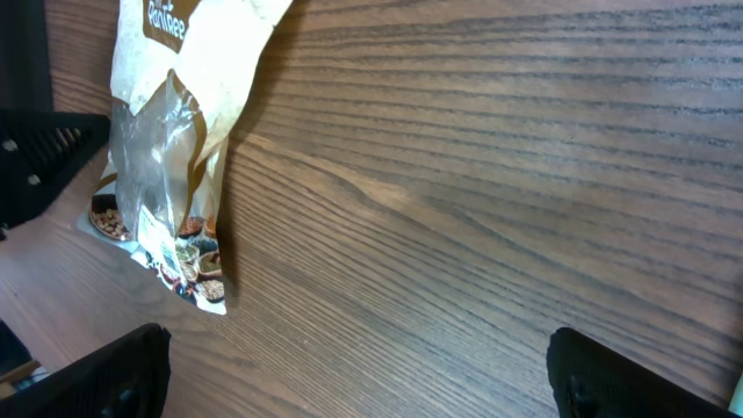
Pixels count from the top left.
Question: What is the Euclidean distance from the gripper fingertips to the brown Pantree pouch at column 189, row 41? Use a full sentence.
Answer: The brown Pantree pouch at column 189, row 41 sits 18 centimetres from the gripper's fingertips.

